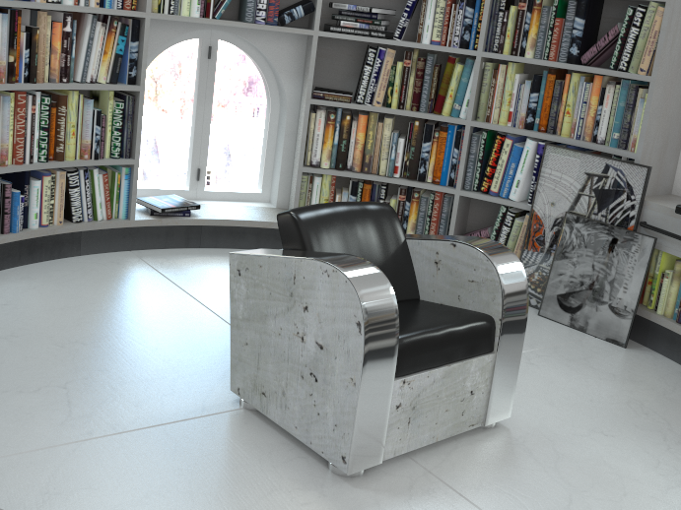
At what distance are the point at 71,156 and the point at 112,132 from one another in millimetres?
266

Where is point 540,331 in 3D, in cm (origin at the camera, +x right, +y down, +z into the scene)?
(98, 37, 434)

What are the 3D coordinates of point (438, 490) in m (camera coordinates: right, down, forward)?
(0.30, 0.74, 2.81)

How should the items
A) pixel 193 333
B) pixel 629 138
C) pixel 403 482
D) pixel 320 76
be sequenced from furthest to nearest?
pixel 320 76 > pixel 629 138 > pixel 193 333 > pixel 403 482

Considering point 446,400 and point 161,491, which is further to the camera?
point 446,400

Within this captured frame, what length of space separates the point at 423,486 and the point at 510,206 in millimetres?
2281

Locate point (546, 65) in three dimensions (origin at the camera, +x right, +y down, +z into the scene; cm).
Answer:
(107, -99, 452)

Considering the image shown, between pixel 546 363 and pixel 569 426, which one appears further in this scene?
pixel 546 363

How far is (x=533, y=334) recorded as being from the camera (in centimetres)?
429

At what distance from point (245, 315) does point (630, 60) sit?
7.95 feet

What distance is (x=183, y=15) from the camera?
454 centimetres

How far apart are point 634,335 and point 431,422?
1810 mm

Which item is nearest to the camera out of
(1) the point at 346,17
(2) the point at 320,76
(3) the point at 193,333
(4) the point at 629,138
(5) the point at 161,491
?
(5) the point at 161,491

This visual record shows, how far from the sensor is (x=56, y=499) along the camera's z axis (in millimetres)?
2495

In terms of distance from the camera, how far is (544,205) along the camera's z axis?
4597mm

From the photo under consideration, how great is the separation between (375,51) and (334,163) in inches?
26.7

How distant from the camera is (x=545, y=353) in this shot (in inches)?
160

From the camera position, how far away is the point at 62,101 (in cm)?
424

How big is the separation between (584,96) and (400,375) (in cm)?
231

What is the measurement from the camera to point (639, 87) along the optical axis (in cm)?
430

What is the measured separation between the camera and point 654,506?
2893mm

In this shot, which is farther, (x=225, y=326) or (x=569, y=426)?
(x=225, y=326)

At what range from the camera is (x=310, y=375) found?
2.84 m
